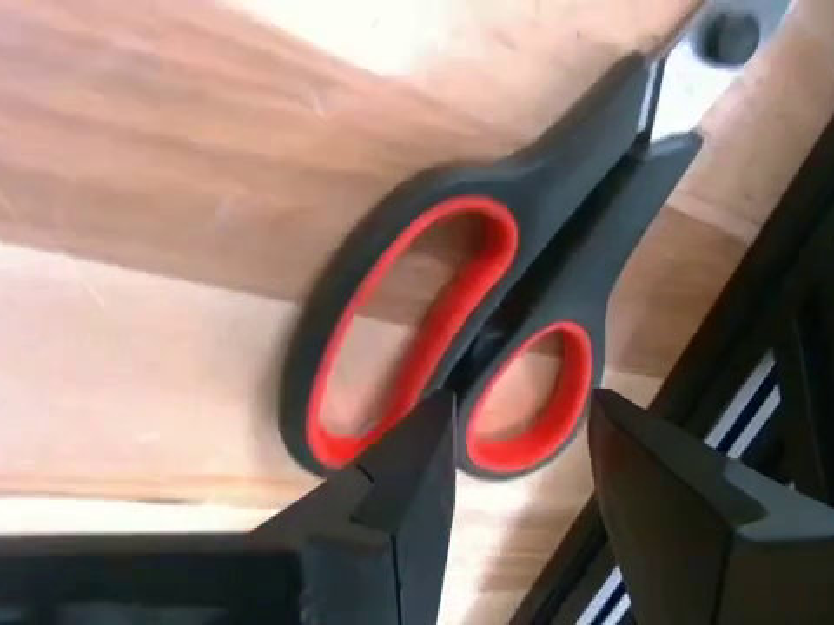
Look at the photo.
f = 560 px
Q: To shift a digital zoom from framing the black frame rail at (814, 261) to framing the red-and-black scissors at (450, 330), which horizontal direction must the view pan in the image, left or right?
A: left
Q: To shift a digital zoom from framing the red-and-black scissors at (450, 330) to framing the black frame rail at (814, 261), which horizontal direction must the view pan in the image, left or right?
A: right
